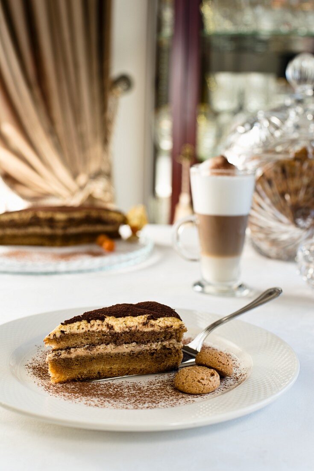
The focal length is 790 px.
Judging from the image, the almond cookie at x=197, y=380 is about 3.2 centimetres long.
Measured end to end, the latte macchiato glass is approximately 14.6 centimetres.
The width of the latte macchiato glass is 7.6 centimetres.
